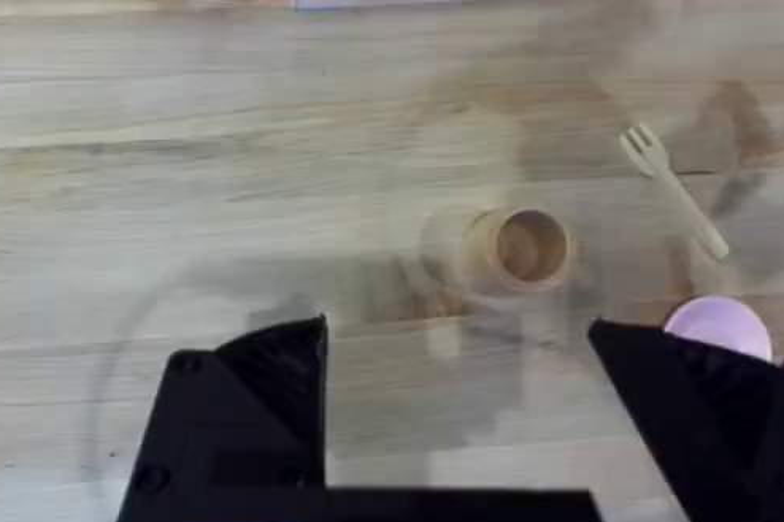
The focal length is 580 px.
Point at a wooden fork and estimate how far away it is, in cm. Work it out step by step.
Pixel: (640, 142)
Edge pixels: (632, 129), (718, 259)
Apparent size = √((718 - 632)² + (259 - 129)²) = 156 px
Actual size ≈ 11.1 cm
Depth = focal length × actual size / apparent size = 580 × 11.1 / 156 = 41.3 cm
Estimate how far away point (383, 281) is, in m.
0.403
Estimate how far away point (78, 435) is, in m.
0.388
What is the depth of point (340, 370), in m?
0.398
